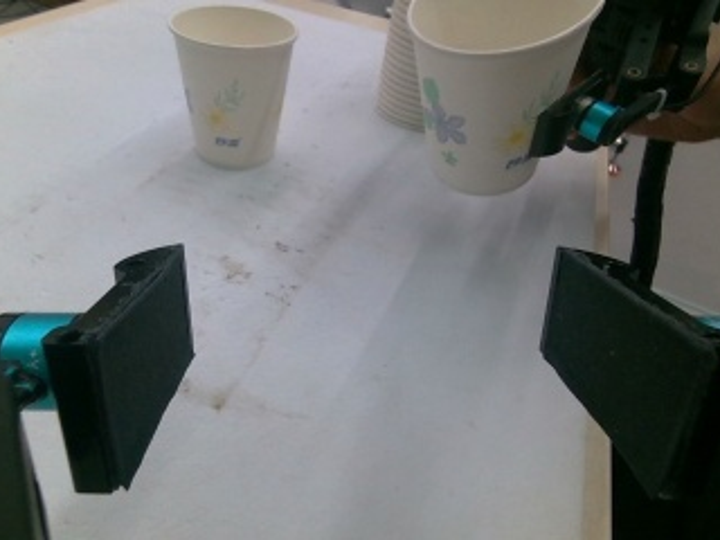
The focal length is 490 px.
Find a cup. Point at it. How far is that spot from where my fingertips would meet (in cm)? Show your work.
Where the fingertips would meet: pixel (366, 301), depth ≈ 11.4 cm
Cup: pixel (241, 118), depth ≈ 28.8 cm
Ahead = object depth − fingertip depth = 28.8 − 11.4 = 17.4 cm
Right of the fingertips ≈ -5.8 cm
Down from the fingertips ≈ -9.7 cm
Total distance = √(ahead² + right² + down²) = √(17.4² + (-5.8)² + (-9.7)²) = 20.7 cm
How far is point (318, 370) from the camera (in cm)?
21.3
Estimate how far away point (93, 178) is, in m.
0.29
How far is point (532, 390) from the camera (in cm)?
21.8
